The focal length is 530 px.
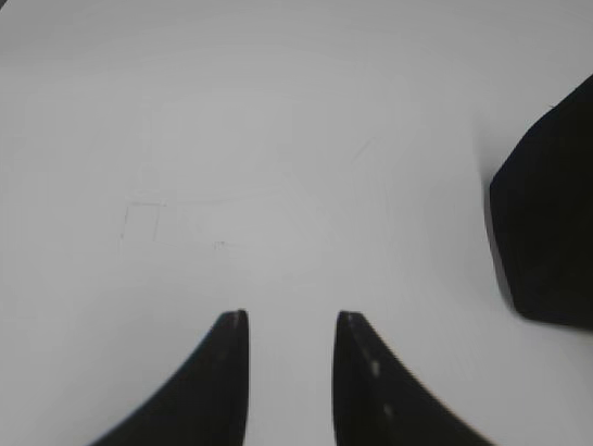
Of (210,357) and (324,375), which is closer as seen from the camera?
(210,357)

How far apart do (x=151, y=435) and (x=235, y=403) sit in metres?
0.03

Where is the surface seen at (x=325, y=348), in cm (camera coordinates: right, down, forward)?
(1.6, 7.1, 30.3)

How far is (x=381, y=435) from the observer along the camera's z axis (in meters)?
0.08

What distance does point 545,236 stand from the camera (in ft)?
0.99

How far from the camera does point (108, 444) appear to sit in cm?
6.9

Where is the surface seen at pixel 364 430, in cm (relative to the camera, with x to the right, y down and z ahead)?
(1.1, 3.4, 8.8)

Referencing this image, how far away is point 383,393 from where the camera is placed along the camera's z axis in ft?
0.28

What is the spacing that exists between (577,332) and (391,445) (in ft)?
0.98

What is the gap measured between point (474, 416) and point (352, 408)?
0.22 m

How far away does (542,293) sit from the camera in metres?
0.31

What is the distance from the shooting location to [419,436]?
73 mm

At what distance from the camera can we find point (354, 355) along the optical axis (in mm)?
98

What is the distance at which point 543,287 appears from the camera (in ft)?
1.00

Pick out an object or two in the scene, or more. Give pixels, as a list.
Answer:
- bag (570, 225)

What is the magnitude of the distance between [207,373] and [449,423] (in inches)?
1.49
